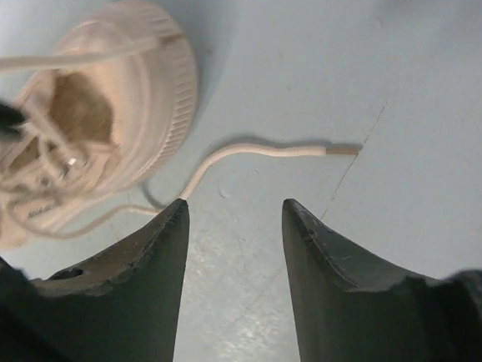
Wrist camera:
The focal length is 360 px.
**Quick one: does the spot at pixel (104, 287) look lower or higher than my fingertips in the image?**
The spot at pixel (104, 287) is lower in the image.

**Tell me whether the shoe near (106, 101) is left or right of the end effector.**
Left, I think.

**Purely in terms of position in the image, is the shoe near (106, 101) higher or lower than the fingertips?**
In the image, the shoe near (106, 101) appears higher than the fingertips.

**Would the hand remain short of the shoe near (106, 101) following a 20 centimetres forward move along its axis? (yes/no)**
no

